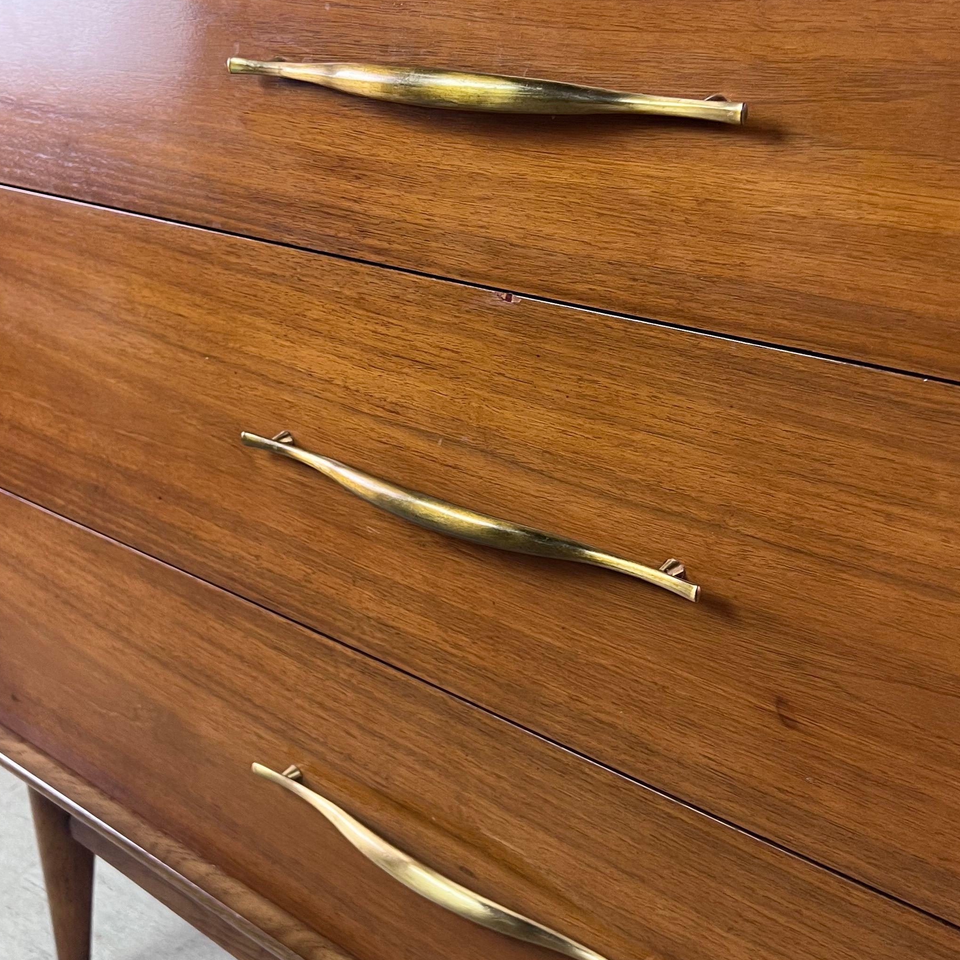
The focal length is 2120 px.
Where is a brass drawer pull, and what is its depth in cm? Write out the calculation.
Position in the image: (486, 93)
Opposite edges: (225, 66), (743, 116)
Span in pixels = sqrt((743 - 225)**2 + (116 - 66)**2) = 520 px
Actual span ~ 22.5 cm
Distance = focal length * actual span / span in pixels = 2120 * 22.5 / 520 = 91.7 cm
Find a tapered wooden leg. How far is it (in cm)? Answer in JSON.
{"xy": [66, 891], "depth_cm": 139.7}
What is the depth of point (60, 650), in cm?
125.1
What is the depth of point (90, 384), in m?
1.157
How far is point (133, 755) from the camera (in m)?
1.224
